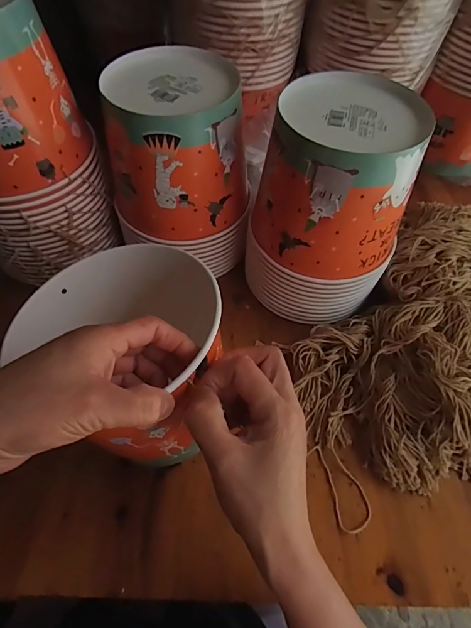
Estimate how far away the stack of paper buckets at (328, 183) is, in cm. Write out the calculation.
Edges: (370, 74), (291, 320)
Physical size ≈ 27.3 cm
Size in the image = sqrt((370 - 291)^2 + (320 - 74)^2) = 258 px
Focal length ≈ 380 px
Distance from the camera = focal length * physical size / size in the image = 380 * 27.3 / 258 = 40.2 cm
